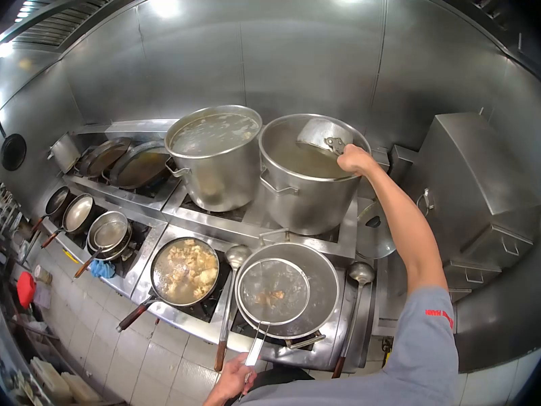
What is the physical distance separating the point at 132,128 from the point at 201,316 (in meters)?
1.16

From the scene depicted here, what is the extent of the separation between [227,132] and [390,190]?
584 millimetres

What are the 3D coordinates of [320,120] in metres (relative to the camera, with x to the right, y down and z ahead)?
(0.159, -0.259, 0.606)

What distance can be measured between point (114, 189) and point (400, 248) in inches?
50.97

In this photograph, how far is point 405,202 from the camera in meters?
0.32

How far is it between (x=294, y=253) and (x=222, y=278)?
31.8 centimetres

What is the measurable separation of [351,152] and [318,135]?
194mm

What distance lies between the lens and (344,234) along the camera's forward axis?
784 millimetres

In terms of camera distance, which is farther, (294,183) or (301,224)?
(301,224)

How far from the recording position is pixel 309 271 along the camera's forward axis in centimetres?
67.6

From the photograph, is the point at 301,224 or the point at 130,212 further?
the point at 130,212

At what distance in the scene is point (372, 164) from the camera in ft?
1.26

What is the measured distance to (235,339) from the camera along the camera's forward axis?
0.63 meters

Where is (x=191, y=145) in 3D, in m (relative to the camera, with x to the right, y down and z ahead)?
(-0.279, -0.202, 0.678)

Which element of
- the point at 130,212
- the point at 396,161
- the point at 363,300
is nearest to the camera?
the point at 363,300

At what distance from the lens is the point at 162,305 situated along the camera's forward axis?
0.69m

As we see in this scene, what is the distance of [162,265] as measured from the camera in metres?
0.70

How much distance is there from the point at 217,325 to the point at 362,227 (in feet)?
2.39

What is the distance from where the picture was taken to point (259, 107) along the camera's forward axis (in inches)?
34.00

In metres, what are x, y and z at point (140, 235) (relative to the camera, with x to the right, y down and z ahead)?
(-0.660, 0.167, 0.898)

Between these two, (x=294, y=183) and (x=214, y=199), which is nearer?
(x=294, y=183)

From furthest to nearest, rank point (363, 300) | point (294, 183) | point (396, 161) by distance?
point (396, 161), point (363, 300), point (294, 183)

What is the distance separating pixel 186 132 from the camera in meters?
0.74
